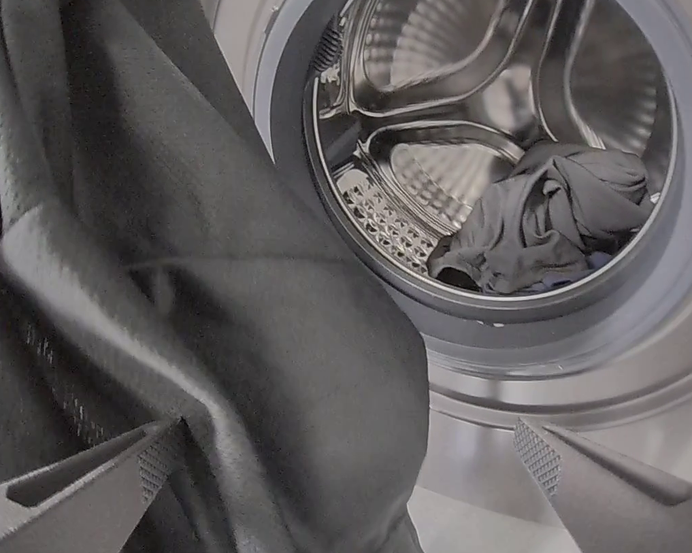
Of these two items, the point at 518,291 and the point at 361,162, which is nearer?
the point at 518,291

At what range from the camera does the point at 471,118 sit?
1.434ft

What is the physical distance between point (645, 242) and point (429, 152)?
36.1cm

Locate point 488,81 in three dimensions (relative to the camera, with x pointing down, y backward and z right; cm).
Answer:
(-24.4, -38.8, 18.2)

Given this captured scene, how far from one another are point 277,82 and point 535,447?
10.41 inches

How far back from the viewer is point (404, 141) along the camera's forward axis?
529 millimetres

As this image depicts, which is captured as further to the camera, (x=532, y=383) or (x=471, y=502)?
(x=471, y=502)

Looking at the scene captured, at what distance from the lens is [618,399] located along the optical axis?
0.218m

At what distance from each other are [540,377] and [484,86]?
1.154ft

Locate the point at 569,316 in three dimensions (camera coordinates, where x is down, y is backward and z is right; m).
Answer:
(0.034, -0.252, 0.177)

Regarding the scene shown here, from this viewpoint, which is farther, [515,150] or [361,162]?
[361,162]

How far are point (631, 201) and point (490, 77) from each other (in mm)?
235

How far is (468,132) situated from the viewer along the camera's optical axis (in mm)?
450

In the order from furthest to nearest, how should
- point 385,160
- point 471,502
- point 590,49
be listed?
point 385,160 > point 471,502 > point 590,49

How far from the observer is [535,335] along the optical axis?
0.258 metres

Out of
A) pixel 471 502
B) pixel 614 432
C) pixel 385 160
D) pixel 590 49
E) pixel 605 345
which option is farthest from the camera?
pixel 385 160

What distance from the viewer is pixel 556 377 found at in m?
0.241

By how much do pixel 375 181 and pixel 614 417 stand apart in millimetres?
472

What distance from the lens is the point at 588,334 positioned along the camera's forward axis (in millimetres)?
209

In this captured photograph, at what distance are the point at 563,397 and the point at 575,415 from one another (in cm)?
2.3

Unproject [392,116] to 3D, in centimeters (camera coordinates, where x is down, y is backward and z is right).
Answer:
(-24.5, -50.7, 7.3)

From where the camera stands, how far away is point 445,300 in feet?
1.125

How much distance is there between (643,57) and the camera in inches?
10.80
